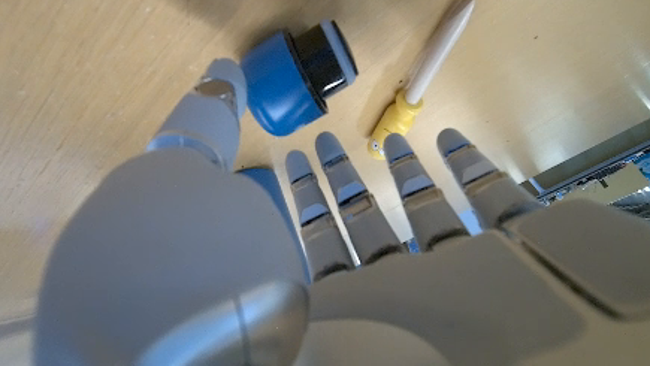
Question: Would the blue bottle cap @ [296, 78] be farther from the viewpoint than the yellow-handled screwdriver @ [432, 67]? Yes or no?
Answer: No

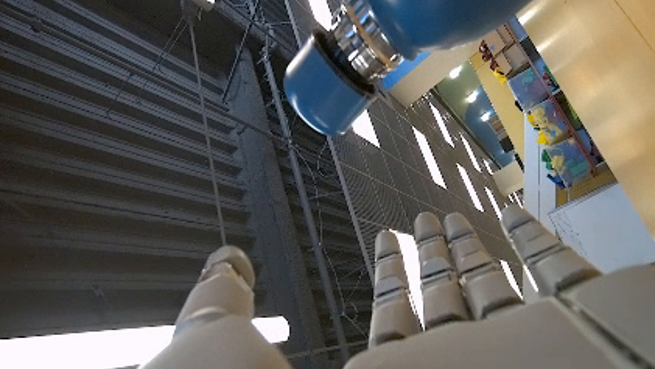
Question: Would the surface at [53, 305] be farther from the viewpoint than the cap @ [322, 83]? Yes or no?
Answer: Yes

